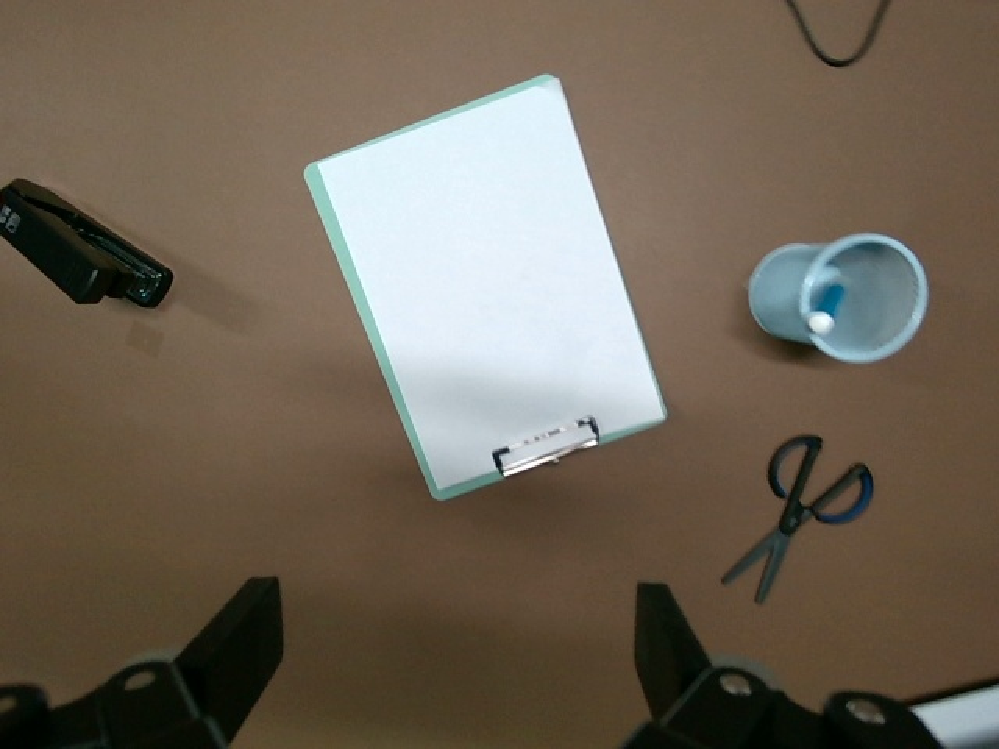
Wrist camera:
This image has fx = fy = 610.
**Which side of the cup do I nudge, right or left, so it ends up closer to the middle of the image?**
right

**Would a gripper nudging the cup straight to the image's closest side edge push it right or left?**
right

